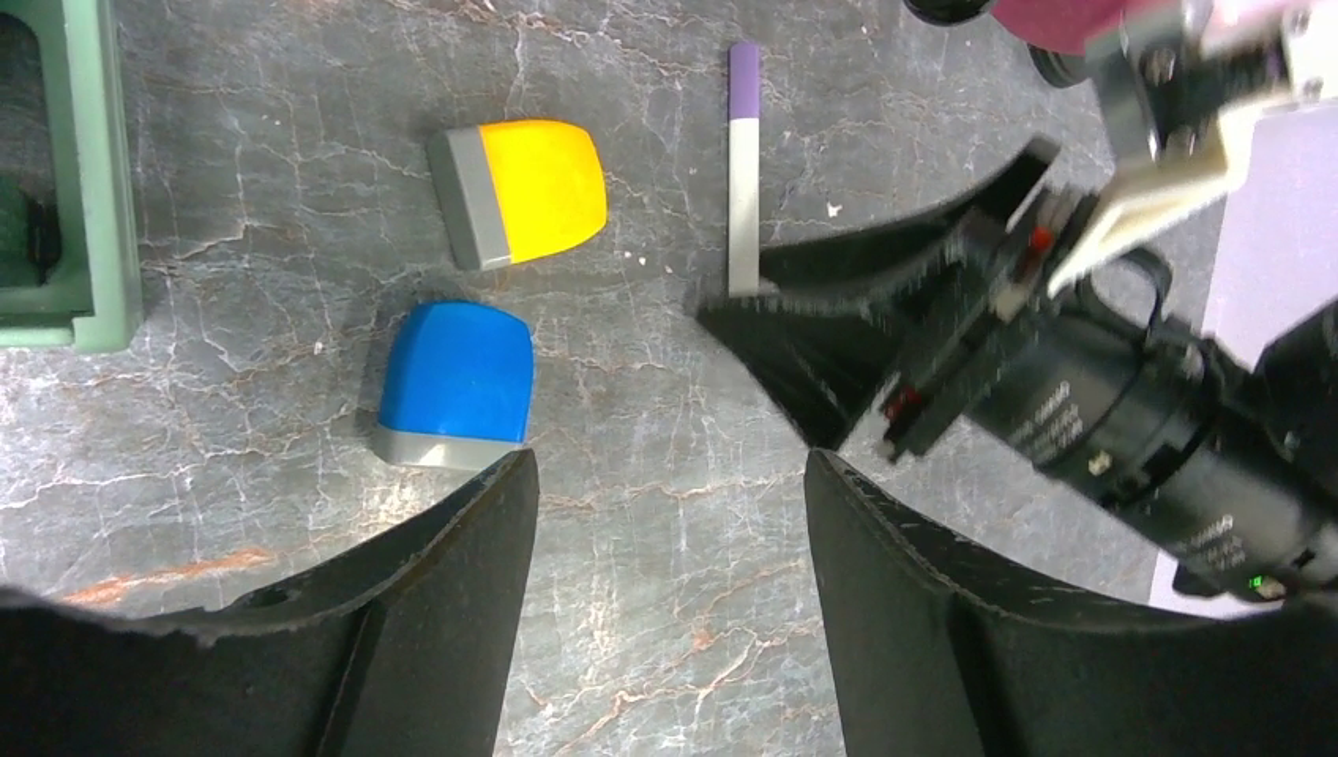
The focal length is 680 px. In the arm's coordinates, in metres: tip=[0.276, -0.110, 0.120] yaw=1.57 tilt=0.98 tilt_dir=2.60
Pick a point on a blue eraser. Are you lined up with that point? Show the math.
Blue eraser: at (453, 417)
Spot straight below the gripper: (503, 420)
Error right in the picture ≈ -0.016 m
Error up in the picture ≈ 0.003 m
Picture right, in the arm's axes = (cos(yaw), sin(yaw)) = (cos(1.57), sin(1.57)) = (0.001, 1.000)
Picture up, in the arm's axes = (-sin(yaw), cos(yaw)) = (-1.000, 0.001)
Move = error right * picture right + error up * picture up = -0.016 * (0.001, 1.000) + 0.003 * (-1.000, 0.001) = (-0.003, -0.016) m
New position = tip + move = (0.276, -0.110) + (-0.003, -0.016) = (0.273, -0.126) m
Distance to move = sqrt((-0.003)^2 + (-0.016)^2) = 0.016 m
Lined up (within 0.02 m)? 0.016 < 0.02, so yes
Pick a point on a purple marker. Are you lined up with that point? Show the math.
Purple marker: at (745, 54)
Spot straight below the gripper: (503, 420)
Error right in the picture ≈ 0.120 m
Error up in the picture ≈ 0.145 m
Picture right, in the arm's axes = (cos(yaw), sin(yaw)) = (cos(1.57), sin(1.57)) = (0.001, 1.000)
Picture up, in the arm's axes = (-sin(yaw), cos(yaw)) = (-1.000, 0.001)
Move = error right * picture right + error up * picture up = 0.120 * (0.001, 1.000) + 0.145 * (-1.000, 0.001) = (-0.145, 0.120) m
New position = tip + move = (0.276, -0.110) + (-0.145, 0.120) = (0.131, 0.010) m
Distance to move = sqrt((-0.145)^2 + 0.120^2) = 0.188 m
Lined up (within 0.02 m)? 0.188 >= 0.02, so no
